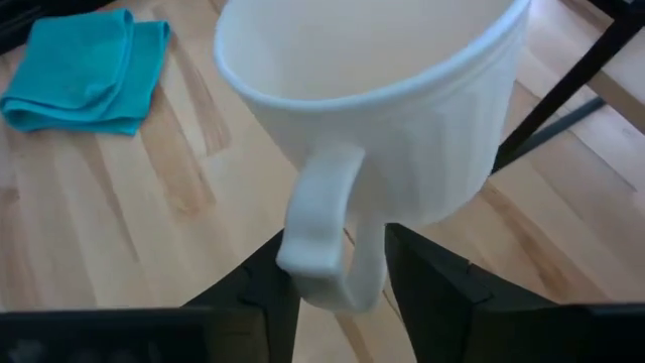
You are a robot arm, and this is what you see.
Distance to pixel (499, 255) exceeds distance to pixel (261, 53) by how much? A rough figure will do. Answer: 15 centimeters
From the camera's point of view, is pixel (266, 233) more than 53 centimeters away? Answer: no
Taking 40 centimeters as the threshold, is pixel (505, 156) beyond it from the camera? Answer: no
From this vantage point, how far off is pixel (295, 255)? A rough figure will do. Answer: 8 centimeters
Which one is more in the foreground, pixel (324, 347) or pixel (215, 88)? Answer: pixel (324, 347)
